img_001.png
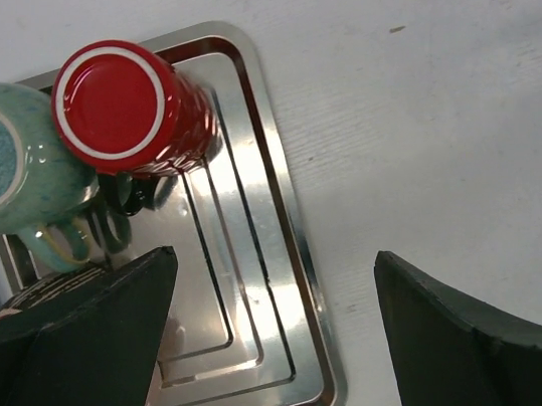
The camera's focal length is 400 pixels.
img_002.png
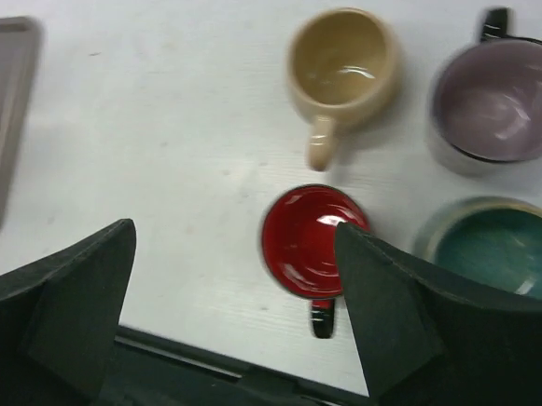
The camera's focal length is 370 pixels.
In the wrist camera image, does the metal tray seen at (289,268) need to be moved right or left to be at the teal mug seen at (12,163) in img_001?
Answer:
left
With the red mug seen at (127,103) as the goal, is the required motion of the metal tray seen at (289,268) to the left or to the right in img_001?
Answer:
left
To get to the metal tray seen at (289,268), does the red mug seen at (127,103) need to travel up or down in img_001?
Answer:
down
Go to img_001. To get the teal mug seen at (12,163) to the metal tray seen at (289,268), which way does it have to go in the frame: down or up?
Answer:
down
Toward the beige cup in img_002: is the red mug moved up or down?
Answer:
up
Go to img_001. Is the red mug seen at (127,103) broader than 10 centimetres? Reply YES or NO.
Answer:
NO.
